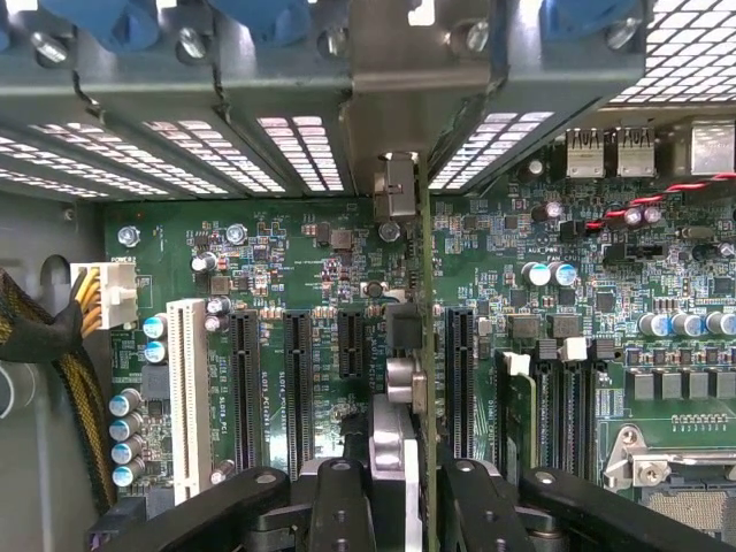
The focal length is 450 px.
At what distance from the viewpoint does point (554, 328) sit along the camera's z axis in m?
0.17

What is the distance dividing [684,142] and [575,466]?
124mm

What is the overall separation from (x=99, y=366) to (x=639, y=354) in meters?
0.21

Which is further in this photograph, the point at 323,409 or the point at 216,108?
the point at 323,409

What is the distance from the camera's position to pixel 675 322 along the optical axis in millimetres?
172

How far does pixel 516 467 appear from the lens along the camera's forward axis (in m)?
0.16

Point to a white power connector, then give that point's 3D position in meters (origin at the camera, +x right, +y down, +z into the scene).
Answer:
(107,293), at (-0.089, 0.004, 0.154)

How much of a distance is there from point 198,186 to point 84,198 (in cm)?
4.7

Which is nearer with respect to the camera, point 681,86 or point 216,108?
point 216,108

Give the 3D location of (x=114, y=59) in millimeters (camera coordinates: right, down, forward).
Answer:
(-36, -32, 64)

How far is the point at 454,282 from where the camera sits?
176 mm

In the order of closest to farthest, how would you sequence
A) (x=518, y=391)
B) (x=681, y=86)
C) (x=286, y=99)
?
(x=286, y=99), (x=681, y=86), (x=518, y=391)

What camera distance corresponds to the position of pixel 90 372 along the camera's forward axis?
0.16 meters

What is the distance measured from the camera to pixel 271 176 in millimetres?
132

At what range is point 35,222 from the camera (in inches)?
5.84

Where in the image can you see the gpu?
(426, 346)

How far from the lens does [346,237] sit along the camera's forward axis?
0.17 metres

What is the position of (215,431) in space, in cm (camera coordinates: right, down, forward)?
(-5.9, 5.9, 17.7)

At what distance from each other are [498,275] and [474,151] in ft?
0.26
